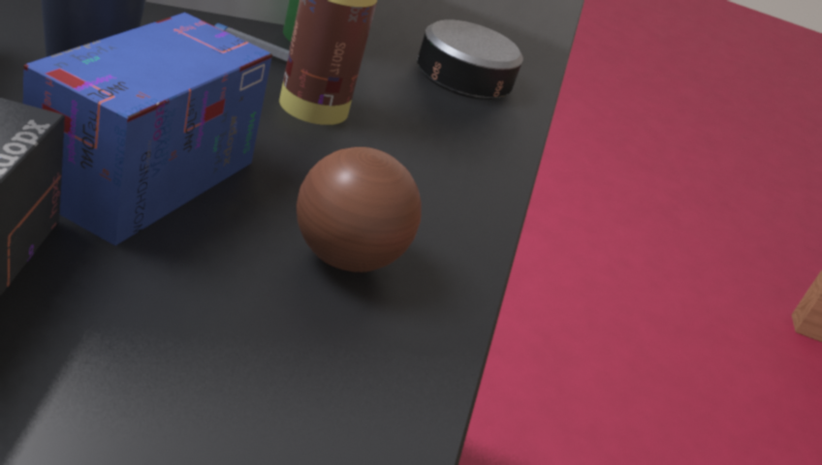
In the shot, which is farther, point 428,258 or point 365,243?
point 428,258

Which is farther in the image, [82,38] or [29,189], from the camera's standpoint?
[82,38]

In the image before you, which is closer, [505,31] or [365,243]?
[365,243]

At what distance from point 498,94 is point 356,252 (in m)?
0.314

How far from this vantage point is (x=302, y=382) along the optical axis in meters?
0.395

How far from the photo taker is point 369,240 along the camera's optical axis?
435 millimetres

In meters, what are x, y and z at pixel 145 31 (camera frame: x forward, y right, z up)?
(0.473, -0.145, 0.110)

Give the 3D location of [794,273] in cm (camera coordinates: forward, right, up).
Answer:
(234.5, 104.1, -11.2)

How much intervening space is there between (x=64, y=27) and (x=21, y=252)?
0.637ft

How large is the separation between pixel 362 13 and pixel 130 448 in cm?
32.7

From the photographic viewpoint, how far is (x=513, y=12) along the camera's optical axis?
36.21 inches

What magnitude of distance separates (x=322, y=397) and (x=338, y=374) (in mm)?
18

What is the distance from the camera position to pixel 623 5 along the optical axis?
160.41 inches

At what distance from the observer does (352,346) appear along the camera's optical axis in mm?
424

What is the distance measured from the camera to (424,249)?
50.9cm

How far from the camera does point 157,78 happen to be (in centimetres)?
43.3

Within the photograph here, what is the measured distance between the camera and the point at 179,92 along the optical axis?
16.85 inches
